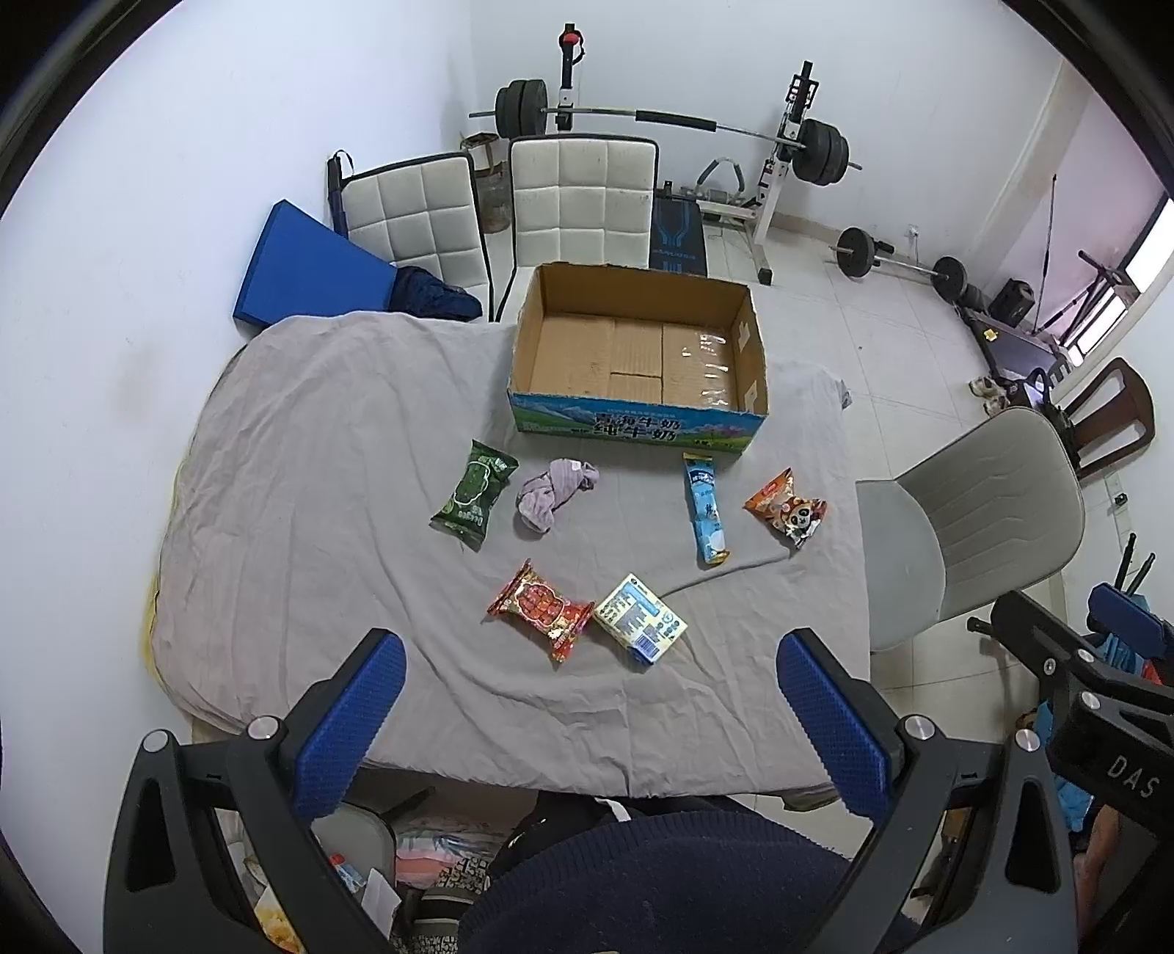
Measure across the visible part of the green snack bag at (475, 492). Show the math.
Physical size ≈ 11.5 cm
Edges: (456, 532), (497, 450)
Apparent size = √((497 - 456)² + (532 - 450)²) = 92 px
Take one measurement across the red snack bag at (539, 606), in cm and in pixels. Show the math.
Physical size ≈ 9.8 cm
Edges: (508, 584), (577, 634)
Apparent size = √((577 - 508)² + (634 - 584)²) = 85 px
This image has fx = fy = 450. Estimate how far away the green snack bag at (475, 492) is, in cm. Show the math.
Depth = focal length · physical size / apparent size = 450 · 11.5 / 92 = 56.2 cm
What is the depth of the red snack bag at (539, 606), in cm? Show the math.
Depth = focal length · physical size / apparent size = 450 · 9.8 / 85 = 51.9 cm
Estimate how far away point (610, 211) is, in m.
1.03
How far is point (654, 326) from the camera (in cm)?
68.7
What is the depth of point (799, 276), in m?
1.82
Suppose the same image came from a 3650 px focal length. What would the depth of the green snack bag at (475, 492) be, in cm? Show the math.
Depth = focal length · physical size / apparent size = 3650 · 11.5 / 92 = 456.2 cm
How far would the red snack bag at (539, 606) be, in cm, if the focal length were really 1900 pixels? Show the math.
Depth = focal length · physical size / apparent size = 1900 · 9.8 / 85 = 219.1 cm
